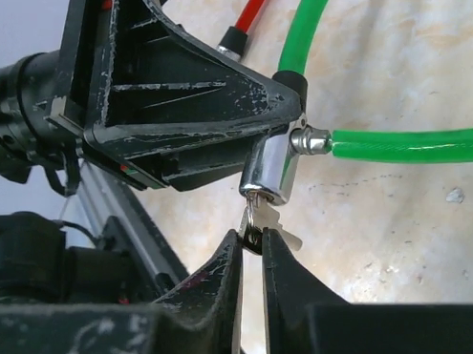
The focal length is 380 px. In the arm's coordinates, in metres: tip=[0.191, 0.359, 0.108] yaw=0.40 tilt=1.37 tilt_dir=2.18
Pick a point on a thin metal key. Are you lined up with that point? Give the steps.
Thin metal key: at (261, 215)
Spot straight below the gripper: (257, 235)
Offset right in the picture ≈ 0.003 m
Offset up in the picture ≈ 0.007 m
Picture right, in the arm's axes = (cos(yaw), sin(yaw)) = (cos(0.40), sin(0.40)) = (0.921, 0.389)
Picture up, in the arm's axes = (-sin(yaw), cos(yaw)) = (-0.389, 0.921)
Move = offset right × picture right + offset up × picture up = 0.003 × (0.921, 0.389) + 0.007 × (-0.389, 0.921) = (0.000, 0.008) m
New position = tip + move = (0.191, 0.359) + (0.000, 0.008) = (0.191, 0.367) m
Length of the move = √(0.000² + 0.008²) = 0.008 m
Lined up (within 0.02 m)? 0.008 < 0.02, so yes
